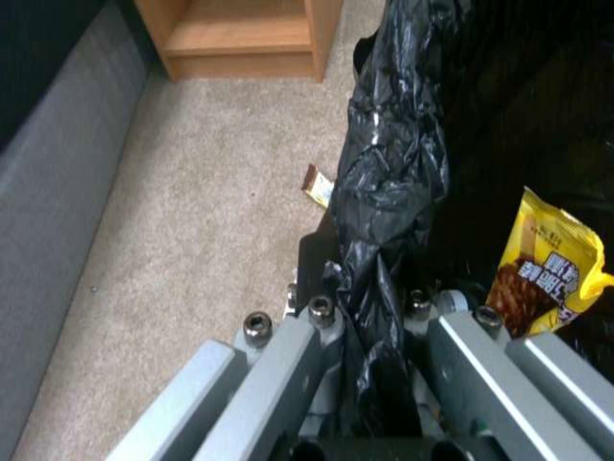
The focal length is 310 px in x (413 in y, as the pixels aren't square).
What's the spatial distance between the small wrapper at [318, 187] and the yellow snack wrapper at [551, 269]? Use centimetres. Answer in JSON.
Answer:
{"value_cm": 35.7}
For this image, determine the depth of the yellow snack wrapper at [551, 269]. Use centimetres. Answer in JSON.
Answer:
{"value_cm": 23.1}
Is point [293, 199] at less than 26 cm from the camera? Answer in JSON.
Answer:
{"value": false}
